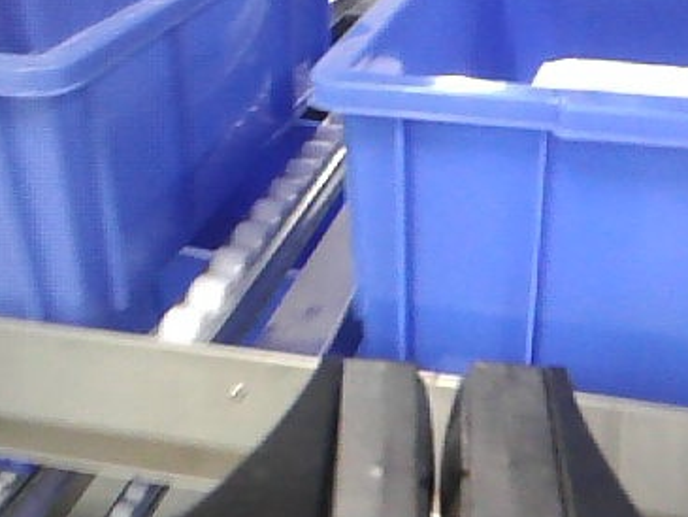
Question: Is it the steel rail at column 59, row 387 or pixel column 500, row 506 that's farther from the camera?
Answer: steel rail at column 59, row 387

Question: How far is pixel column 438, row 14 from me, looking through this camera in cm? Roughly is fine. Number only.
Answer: 61

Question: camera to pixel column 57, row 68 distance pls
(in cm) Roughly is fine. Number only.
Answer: 45

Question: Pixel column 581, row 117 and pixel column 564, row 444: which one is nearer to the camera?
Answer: pixel column 564, row 444

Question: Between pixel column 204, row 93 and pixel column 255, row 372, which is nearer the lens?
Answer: pixel column 255, row 372

